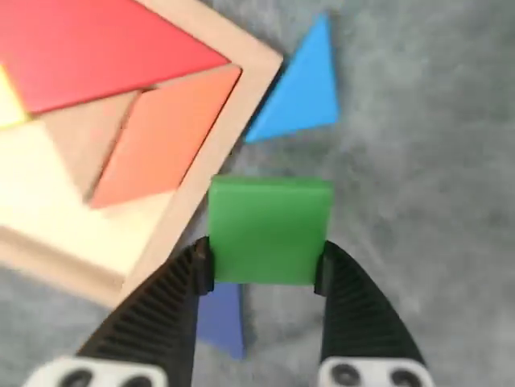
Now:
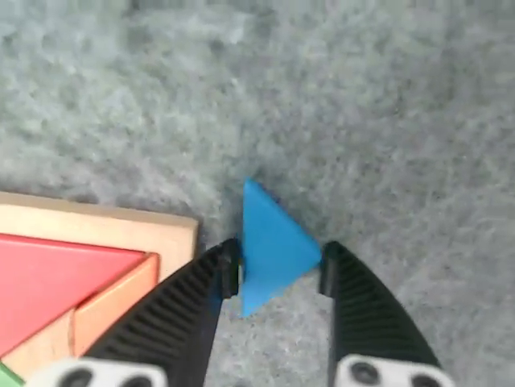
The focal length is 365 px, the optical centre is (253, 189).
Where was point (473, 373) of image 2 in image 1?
[412, 281]
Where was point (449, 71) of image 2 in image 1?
[492, 14]
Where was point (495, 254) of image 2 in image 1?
[466, 179]
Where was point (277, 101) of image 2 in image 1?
out of view
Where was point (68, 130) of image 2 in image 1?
out of view
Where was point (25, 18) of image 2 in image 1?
out of view
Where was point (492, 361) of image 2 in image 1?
[429, 275]
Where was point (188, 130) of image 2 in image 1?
out of view
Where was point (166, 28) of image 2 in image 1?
out of view
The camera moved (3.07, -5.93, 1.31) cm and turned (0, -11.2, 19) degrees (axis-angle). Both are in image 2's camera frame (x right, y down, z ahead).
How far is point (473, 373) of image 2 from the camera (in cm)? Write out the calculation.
In image 1: (412, 281)
Lens distortion: small
Corrected for the turn = (412, 281) rotated by (0, 11.2, -19) degrees = (530, 216)
Shift in y = 216 − 373 = -157 px
Pixels from centre = 216 − 189 = 27 px
Depth = (focal length × move down − pixels from centre × move ahead) ÷ shift = (365 × (-5.93) − 27 × 1.31) ÷ (-157) = (-2164.45 − 35.37) ÷ (-157) = -2199.82 ÷ (-157) = 14.0 cm
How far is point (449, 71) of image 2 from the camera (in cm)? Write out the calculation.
In image 1: (492, 14)
Lens distortion: small
Corrected for the turn = (492, 14) rotated by (0, 11.2, -19) degrees = (522, -103)
Shift in y = -103 − 71 = -174 px
Pixels from centre = -103 − 189 = -292 px
Depth = (focal length × move down − pixels from centre × move ahead) ÷ shift = (365 × (-5.93) − (-292) × 1.31) ÷ (-174) = (-2164.45 − (-382.52)) ÷ (-174) = -1781.93 ÷ (-174) = 10.2 cm
